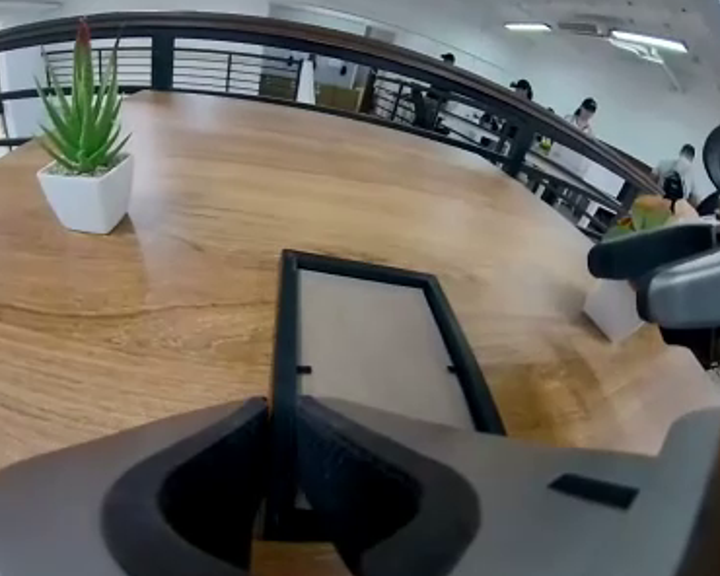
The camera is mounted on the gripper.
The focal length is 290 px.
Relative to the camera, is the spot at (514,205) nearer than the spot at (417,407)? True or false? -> false
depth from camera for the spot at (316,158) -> ~38.5 centimeters
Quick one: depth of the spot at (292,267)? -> ~18.5 centimeters
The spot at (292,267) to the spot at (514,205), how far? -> ~50.2 centimeters
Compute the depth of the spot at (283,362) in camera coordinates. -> ~13.3 centimeters
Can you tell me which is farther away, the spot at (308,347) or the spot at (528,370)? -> the spot at (528,370)
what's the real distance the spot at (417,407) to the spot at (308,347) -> ~6.2 centimeters
